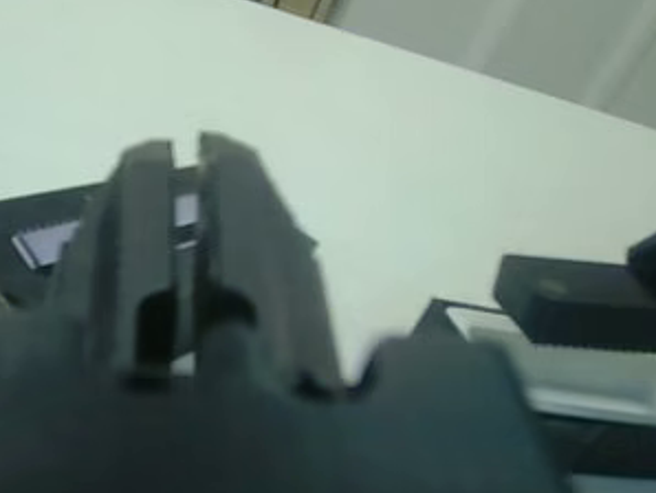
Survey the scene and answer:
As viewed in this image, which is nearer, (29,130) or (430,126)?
(29,130)

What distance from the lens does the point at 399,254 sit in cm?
30.2

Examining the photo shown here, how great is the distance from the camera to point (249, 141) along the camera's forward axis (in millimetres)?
342

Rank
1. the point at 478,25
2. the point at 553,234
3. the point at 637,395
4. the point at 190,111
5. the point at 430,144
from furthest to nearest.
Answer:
1. the point at 478,25
2. the point at 430,144
3. the point at 553,234
4. the point at 190,111
5. the point at 637,395

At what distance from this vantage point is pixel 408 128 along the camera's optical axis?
48.5 cm

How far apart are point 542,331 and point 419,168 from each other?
0.223m

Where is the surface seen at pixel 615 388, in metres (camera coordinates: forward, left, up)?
(0.233, -0.088, -0.044)

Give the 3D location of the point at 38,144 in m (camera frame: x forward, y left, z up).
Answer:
(0.245, 0.116, 0.041)

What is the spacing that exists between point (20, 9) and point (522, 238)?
0.325 meters

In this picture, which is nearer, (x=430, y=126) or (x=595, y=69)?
(x=430, y=126)

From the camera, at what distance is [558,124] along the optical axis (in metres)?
0.724

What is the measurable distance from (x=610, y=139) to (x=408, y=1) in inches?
90.86

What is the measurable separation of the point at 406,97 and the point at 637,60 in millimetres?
2946

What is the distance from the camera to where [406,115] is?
0.516 meters

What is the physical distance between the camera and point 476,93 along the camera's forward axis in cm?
69.8

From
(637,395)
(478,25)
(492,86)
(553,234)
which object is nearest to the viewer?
(637,395)

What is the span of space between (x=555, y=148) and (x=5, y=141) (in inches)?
19.59

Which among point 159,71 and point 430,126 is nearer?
point 159,71

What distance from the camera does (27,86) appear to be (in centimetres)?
28.6

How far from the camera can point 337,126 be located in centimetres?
42.4

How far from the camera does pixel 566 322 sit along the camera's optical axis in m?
0.207

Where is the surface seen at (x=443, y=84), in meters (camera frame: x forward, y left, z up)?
(0.671, -0.111, 0.160)
